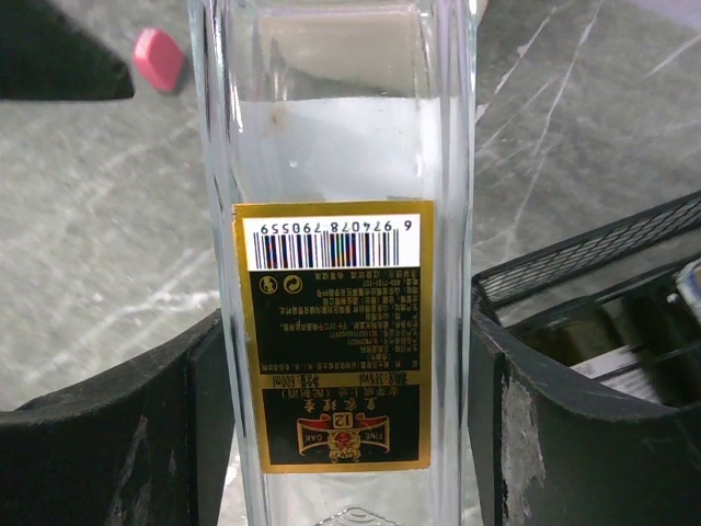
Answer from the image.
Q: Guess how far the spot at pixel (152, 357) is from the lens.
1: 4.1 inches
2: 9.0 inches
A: 1
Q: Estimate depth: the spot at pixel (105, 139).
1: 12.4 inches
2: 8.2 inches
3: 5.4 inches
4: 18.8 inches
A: 4
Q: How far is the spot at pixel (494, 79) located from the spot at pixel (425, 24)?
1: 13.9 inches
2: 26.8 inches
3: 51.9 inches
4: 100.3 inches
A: 1
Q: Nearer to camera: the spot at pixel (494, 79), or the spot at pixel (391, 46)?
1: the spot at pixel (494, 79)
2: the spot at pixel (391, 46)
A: 2
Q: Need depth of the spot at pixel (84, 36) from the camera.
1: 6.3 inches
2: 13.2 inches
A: 1
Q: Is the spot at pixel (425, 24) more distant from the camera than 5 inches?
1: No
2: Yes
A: 1
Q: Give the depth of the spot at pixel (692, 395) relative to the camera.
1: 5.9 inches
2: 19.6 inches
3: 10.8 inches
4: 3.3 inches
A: 3
